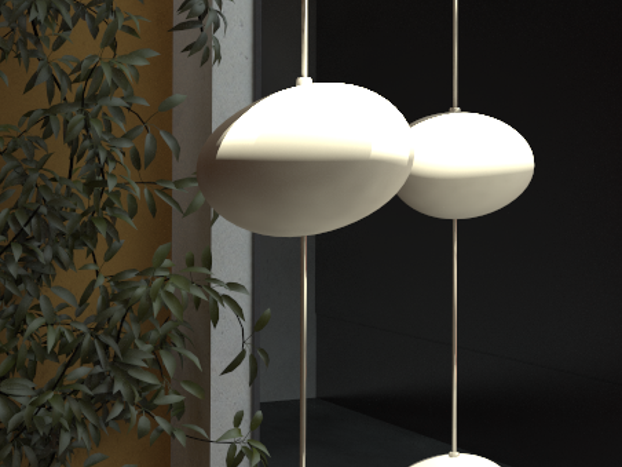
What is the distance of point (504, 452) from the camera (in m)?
7.22

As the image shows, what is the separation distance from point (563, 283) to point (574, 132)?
80 centimetres

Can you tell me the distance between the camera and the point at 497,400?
23.8ft

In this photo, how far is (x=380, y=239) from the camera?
8.23 meters

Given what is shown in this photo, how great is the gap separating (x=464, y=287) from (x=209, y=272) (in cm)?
475

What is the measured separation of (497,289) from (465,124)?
6612 mm

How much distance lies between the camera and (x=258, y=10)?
313cm

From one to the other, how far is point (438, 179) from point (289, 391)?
328 inches

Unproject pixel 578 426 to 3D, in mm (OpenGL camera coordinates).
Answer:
(1391, -1001, -6690)

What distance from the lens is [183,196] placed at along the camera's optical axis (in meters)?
3.26

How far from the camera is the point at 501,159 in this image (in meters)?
0.67

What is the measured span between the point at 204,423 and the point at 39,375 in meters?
0.45

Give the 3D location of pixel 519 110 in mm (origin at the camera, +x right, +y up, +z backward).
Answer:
(1164, 692, -6983)

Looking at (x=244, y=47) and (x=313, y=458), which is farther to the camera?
(x=313, y=458)

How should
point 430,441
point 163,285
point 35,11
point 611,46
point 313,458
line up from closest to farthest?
point 35,11, point 163,285, point 611,46, point 313,458, point 430,441

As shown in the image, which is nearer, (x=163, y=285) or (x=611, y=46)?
(x=163, y=285)

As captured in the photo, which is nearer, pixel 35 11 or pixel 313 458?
pixel 35 11

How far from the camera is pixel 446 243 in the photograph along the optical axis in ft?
25.0

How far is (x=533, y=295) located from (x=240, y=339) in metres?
4.03

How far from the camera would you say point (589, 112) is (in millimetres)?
6507

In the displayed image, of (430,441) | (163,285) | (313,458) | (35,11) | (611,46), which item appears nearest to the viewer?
(35,11)

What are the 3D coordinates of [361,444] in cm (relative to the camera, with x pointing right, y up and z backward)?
(29, -127, -761)

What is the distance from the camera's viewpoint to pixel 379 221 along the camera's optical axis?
27.0ft
